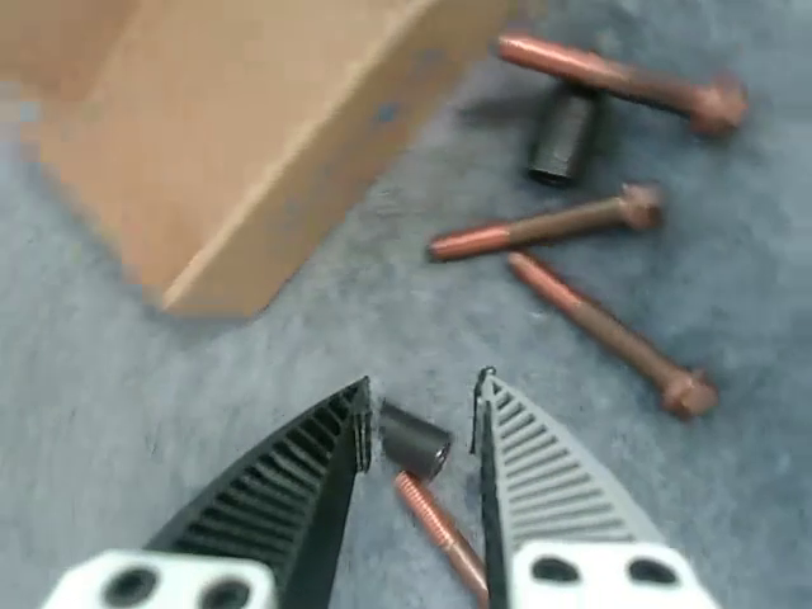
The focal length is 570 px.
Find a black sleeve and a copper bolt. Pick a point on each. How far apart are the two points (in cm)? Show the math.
Black sleeve: at (418, 439), depth ≈ 19.3 cm
Copper bolt: at (440, 528), depth ≈ 19.5 cm
Difference in the image plane ≈ 3.2 cm
Depth difference = 19.5 − 19.3 = 0.2 cm
Total distance = √(difference in the image plane² + depth difference²) = √(3.2² + 0.2²) = 3.2 cm
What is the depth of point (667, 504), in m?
0.179
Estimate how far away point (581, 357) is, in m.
0.189
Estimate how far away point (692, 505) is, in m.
0.176
